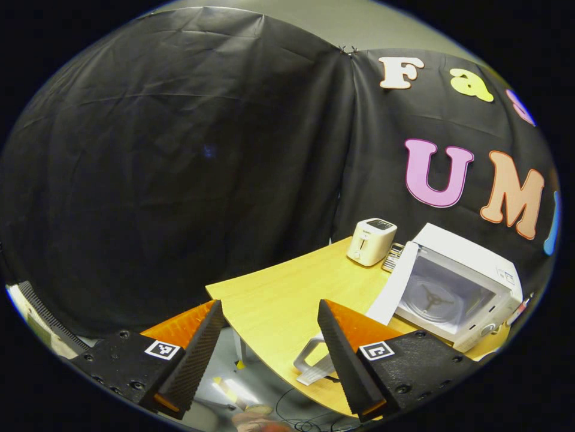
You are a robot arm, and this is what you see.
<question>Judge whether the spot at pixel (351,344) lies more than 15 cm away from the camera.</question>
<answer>Nope</answer>
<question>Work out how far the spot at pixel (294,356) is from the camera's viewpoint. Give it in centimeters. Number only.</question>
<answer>29.7</answer>
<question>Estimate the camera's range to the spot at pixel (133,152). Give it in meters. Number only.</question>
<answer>0.395</answer>
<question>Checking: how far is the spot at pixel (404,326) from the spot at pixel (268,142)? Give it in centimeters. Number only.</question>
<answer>80.8</answer>
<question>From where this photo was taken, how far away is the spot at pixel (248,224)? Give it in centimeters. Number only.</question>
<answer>71.9</answer>
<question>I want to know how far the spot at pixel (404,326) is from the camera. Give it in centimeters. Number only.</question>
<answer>35.8</answer>
